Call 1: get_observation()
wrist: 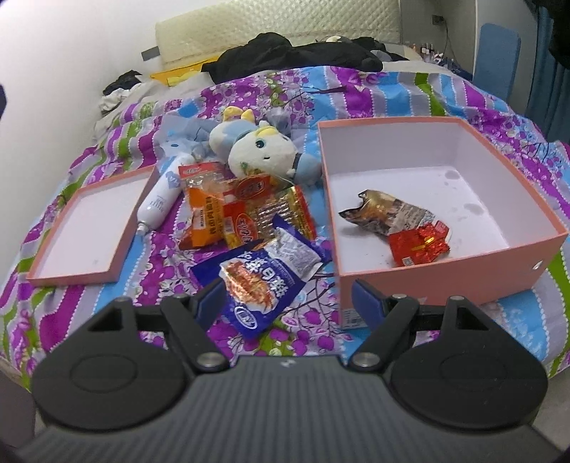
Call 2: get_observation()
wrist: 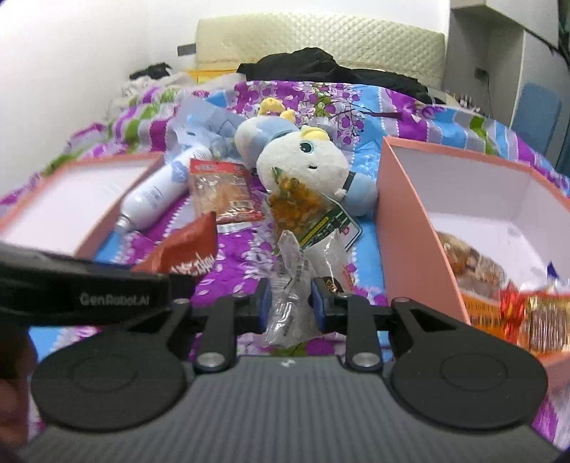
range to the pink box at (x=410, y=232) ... 21.4cm
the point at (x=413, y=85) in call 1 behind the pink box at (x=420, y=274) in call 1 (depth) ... 45.9cm
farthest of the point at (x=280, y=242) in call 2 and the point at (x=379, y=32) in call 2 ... The point at (x=379, y=32) in call 2
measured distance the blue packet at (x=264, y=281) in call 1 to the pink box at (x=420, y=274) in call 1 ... 18.9cm
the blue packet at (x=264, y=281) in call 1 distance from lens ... 32.6cm
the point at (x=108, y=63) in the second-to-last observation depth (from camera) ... 149.3cm
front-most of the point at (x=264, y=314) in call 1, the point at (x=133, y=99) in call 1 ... The point at (x=264, y=314) in call 1
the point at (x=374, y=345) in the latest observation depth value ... 6.2cm
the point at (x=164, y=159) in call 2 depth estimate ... 51.1cm
